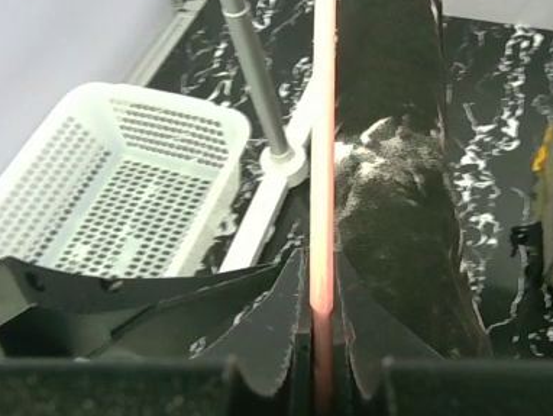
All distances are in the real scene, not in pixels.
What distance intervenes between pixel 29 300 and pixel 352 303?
0.111 meters

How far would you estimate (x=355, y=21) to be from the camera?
10.03 inches

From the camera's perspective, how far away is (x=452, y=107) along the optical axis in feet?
2.331

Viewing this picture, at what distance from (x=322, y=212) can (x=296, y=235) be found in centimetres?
56.0

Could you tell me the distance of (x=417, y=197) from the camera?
194mm

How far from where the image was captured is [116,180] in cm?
77.2

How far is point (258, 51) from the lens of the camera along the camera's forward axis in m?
0.549

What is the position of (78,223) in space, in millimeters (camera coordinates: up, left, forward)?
(-20, 250, 747)

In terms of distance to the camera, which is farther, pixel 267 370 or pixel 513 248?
pixel 513 248

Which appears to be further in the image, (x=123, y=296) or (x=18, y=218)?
(x=18, y=218)

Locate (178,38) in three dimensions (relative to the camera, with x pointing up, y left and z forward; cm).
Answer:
(26.9, 15.4, 90.7)

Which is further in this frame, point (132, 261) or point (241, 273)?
point (132, 261)

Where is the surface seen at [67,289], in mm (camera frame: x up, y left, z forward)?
(-26, 67, 191)

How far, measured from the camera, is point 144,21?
948 millimetres

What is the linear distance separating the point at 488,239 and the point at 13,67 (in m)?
0.637

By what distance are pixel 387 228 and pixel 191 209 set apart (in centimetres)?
55.0

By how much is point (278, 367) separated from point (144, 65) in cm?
89.5

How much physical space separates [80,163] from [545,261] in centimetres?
56.7

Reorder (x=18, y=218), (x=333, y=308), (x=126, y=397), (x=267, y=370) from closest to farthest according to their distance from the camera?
(x=126, y=397) < (x=267, y=370) < (x=333, y=308) < (x=18, y=218)

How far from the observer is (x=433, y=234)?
0.189 metres

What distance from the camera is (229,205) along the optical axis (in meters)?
0.691

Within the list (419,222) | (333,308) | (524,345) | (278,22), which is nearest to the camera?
(333,308)

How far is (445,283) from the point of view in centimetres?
18.2
